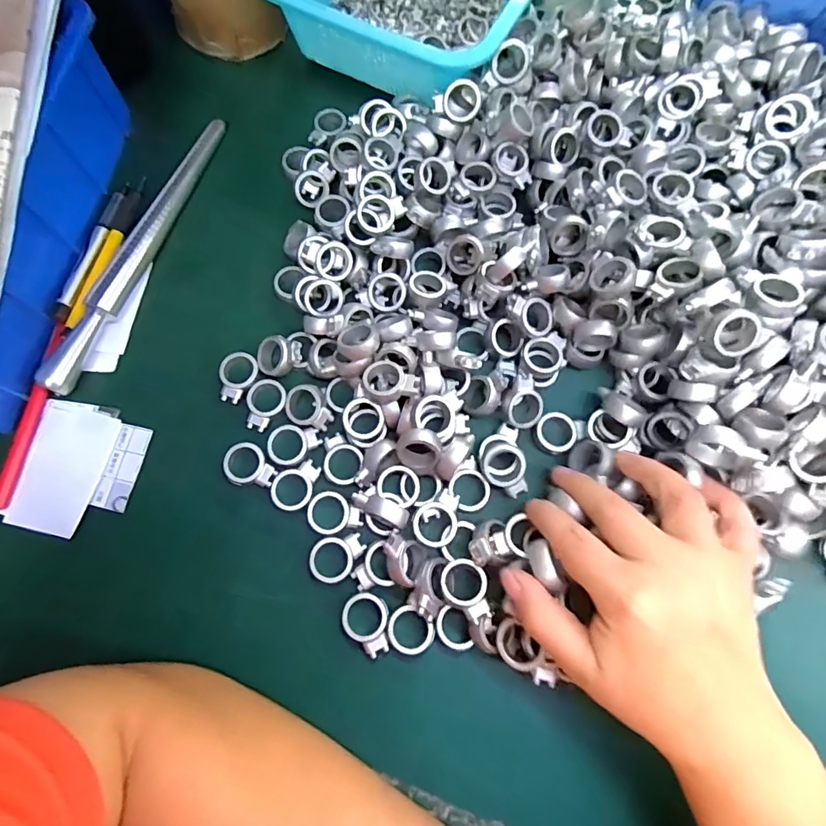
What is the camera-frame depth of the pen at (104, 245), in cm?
35.8
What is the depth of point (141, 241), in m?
0.350
